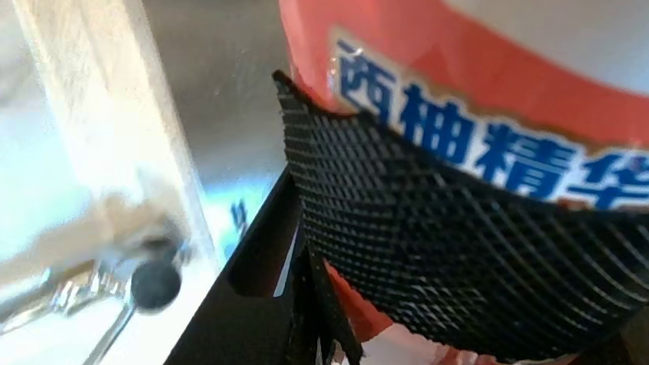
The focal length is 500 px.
foreground pick, the point at (36,276) vs the point at (418,306): the point at (418,306)
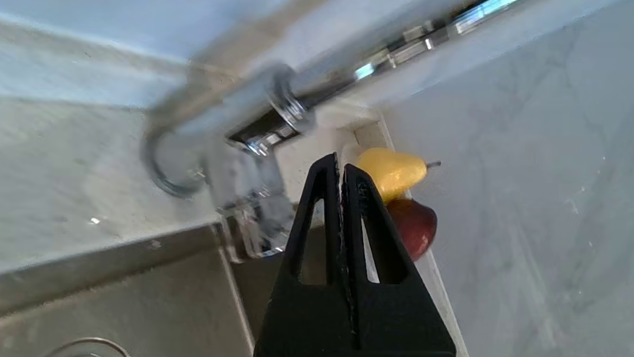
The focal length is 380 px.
foreground pick, the point at (254,85) vs the point at (601,177): the point at (254,85)
